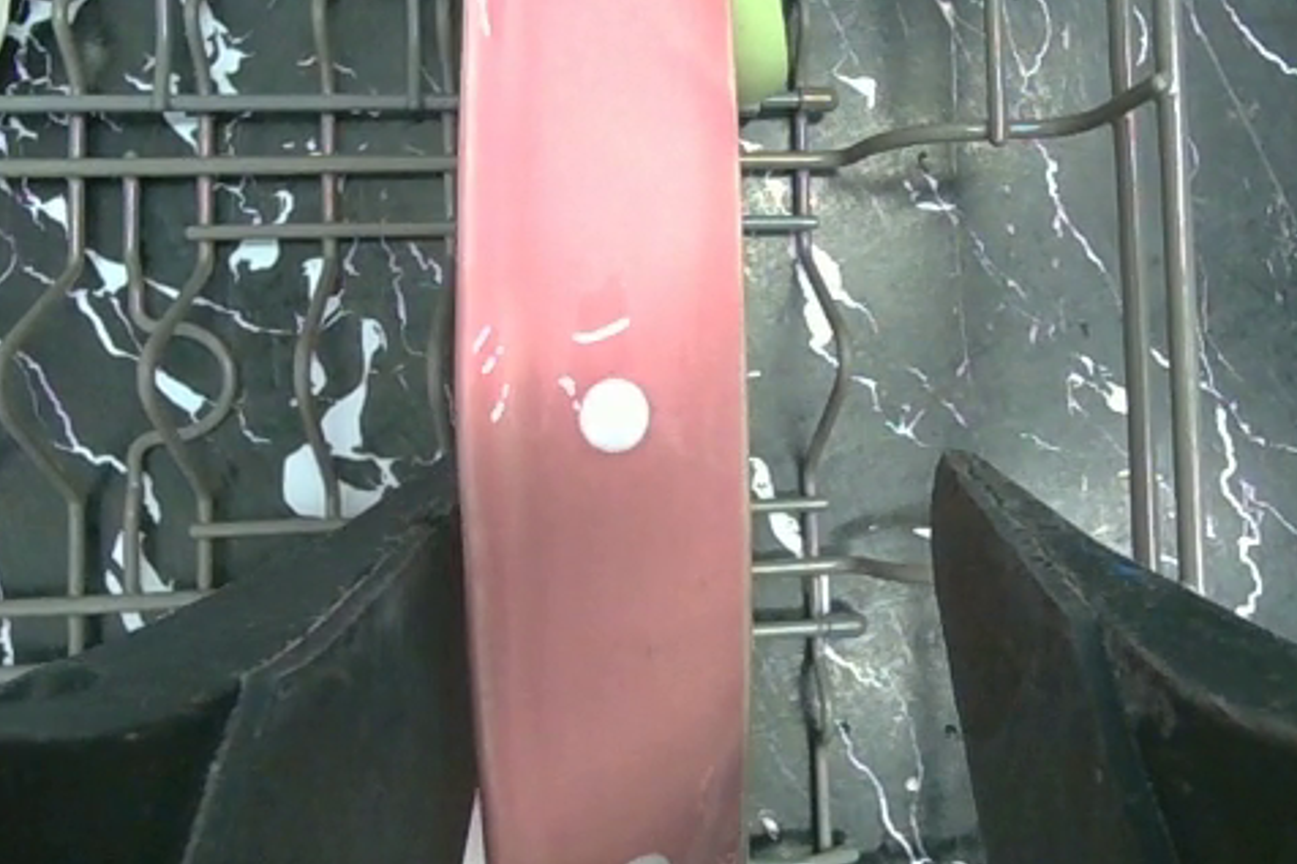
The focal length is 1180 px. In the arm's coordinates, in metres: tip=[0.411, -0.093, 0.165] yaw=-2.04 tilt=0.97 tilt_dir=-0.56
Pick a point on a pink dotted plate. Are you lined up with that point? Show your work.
Pink dotted plate: pixel (603, 208)
Going straight down, the gripper lands at: (719, 470)
Gap right in the image ≈ -0.016 m
Gap up in the image ≈ 0.023 m
Image right, in the arm's axes = (cos(yaw), sin(yaw)) = (cos(-2.04), sin(-2.04)) = (-0.452, -0.892)
Image up, in the arm's axes = (-sin(yaw), cos(yaw)) = (0.892, -0.452)
Move = gap right × image right + gap up × image up = -0.016 × (-0.452, -0.892) + 0.023 × (0.892, -0.452) = (0.028, 0.004) m
New position = tip + move = (0.411, -0.093) + (0.028, 0.004) = (0.439, -0.089) m
Distance to move = √(0.028² + 0.004²) = 0.028 m
Lined up (within 0.02 m)? 0.028 ≥ 0.02, so no
